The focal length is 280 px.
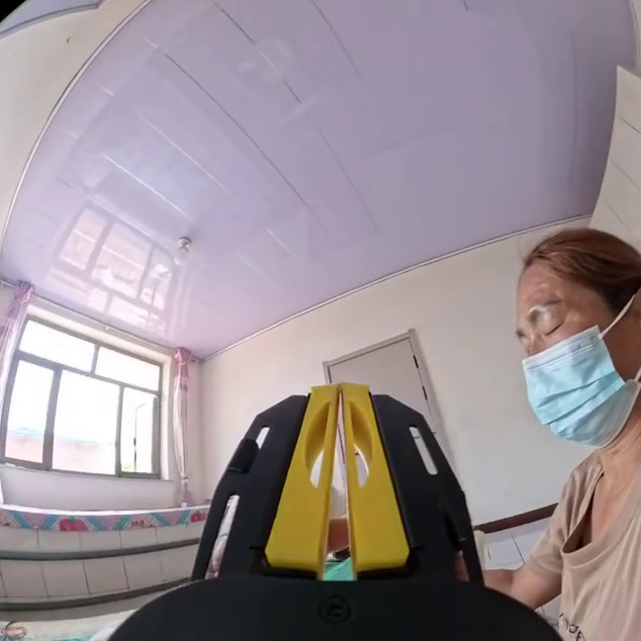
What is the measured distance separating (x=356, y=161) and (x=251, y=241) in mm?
1255

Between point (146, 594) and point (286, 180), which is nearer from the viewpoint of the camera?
point (146, 594)

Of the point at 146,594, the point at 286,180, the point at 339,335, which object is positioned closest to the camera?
the point at 146,594

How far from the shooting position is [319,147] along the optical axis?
2.109 m

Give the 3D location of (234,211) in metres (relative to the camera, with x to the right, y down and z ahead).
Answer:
(-0.789, -1.020, 2.528)

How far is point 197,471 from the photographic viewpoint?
345.1 cm

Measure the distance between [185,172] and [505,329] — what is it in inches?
126.98

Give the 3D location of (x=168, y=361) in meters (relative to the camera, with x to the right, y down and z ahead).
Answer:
(-2.329, 0.518, 3.991)

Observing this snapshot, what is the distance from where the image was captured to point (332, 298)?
12.324 ft

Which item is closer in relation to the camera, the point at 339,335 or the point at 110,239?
the point at 110,239

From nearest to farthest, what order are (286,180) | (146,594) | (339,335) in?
(146,594) → (286,180) → (339,335)

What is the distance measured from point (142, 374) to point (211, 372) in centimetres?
110.6

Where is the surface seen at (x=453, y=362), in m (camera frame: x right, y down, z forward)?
(1.329, 0.375, 2.625)

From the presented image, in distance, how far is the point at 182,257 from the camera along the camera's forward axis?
2853mm

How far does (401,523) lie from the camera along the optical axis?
5.8cm

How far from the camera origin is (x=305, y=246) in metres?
2.986

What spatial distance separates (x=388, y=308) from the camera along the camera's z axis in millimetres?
3296

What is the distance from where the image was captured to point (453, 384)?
252.4 cm

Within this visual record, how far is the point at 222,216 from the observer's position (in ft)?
8.393

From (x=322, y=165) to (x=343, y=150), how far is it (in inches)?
8.39

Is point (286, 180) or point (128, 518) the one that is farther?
point (286, 180)

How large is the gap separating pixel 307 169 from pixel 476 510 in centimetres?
325.9

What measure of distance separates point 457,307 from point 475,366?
69.4 cm
